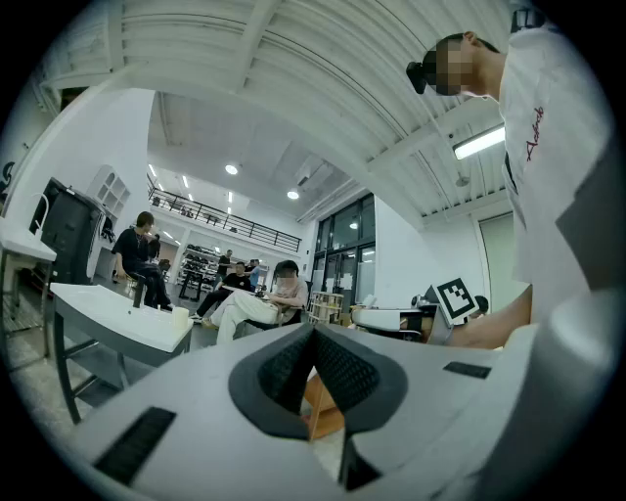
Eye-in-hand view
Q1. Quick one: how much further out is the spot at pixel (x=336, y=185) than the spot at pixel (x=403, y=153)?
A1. Approx. 4.4 m

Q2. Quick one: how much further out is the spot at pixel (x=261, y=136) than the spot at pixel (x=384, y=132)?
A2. Approx. 3.0 m

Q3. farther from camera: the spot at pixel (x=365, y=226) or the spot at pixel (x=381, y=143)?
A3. The spot at pixel (x=365, y=226)

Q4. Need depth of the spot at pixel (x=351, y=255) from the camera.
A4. Approx. 4.8 m

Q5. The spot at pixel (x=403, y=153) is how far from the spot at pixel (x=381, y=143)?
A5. Approx. 0.3 m

